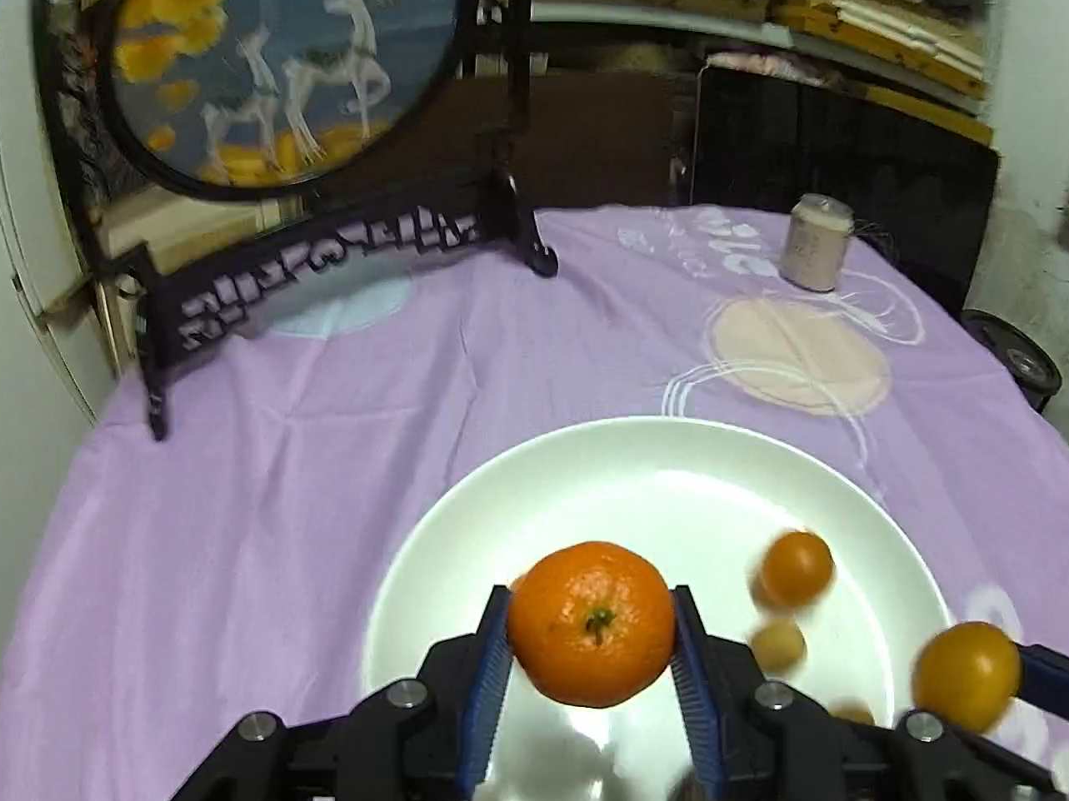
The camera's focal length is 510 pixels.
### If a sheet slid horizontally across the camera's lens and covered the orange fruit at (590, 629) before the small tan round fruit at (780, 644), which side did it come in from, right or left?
Left

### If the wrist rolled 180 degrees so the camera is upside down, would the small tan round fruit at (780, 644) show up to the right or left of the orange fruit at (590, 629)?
Left

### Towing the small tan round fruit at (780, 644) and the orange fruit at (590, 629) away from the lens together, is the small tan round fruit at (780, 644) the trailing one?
No

